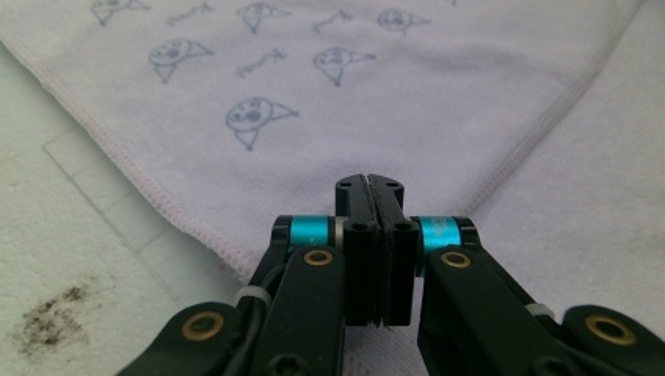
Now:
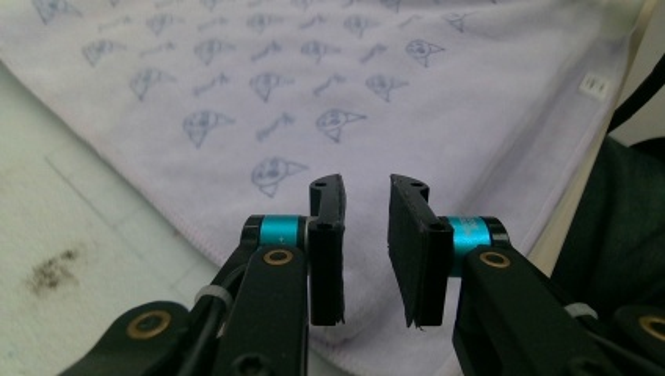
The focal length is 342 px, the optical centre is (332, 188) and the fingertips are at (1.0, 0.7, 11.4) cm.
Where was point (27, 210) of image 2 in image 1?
[17, 223]
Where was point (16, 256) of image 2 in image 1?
[0, 294]
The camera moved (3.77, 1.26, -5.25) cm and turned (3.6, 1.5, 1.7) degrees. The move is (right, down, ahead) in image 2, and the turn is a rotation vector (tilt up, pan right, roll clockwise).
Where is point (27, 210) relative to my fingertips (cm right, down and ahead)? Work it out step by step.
Same point in image 1: (17, 223)
Lens distortion: small
Without the rotation = (17, 223) rotated by (-3.6, -1.5, -1.7) degrees = (-2, 256)
Disparity in y = 256 - 210 = 46 px
Pixels from centre = 256 - 188 = 68 px
Depth = (focal length * move down - pixels from centre * move ahead) / disparity = (342 * 1.26 - 68 * (-5.25)) / 46 = (430.92 - (-357)) / 46 = 787.92 / 46 = 17.1 cm
Right of the camera: about -15.5 cm
Down from the camera: about 1.1 cm
From the fingertips = (right, down, depth) - fingertips = (-15.5, 1.1, 17.1) - (1.0, 0.7, 11.4) = (-16.5, 0.4, 5.7) cm
Between the fingers? no
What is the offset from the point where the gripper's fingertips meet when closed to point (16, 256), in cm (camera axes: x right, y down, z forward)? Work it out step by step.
Same point in image 1: (0, 294)
Lens distortion: small
Without the rotation = (0, 294) rotated by (-3.6, -1.5, -1.7) degrees = (-22, 332)
Disparity in y = 332 - 256 = 76 px
Pixels from centre = 332 - 188 = 144 px
Depth = (focal length * move down - pixels from centre * move ahead) / disparity = (342 * 1.26 - 144 * (-5.25)) / 76 = (430.92 - (-756)) / 76 = 1186.92 / 76 = 15.6 cm
Right of the camera: about -14.6 cm
Down from the camera: about 3.2 cm
From the fingertips = (right, down, depth) - fingertips = (-14.6, 3.2, 15.6) - (1.0, 0.7, 11.4) = (-15.6, 2.5, 4.2) cm
Between the fingers? no
